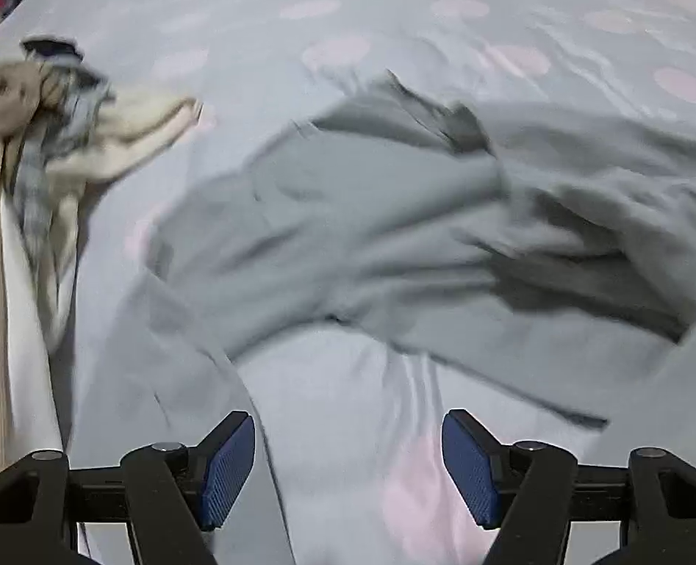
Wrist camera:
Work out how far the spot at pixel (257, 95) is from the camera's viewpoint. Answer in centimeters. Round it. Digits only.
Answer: 49
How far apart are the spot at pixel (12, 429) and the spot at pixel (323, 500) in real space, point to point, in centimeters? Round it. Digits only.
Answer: 16
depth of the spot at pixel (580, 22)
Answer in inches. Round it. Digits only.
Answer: 21
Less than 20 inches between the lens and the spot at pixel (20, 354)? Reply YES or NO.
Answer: YES.
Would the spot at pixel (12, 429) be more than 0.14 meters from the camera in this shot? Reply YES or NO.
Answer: YES.
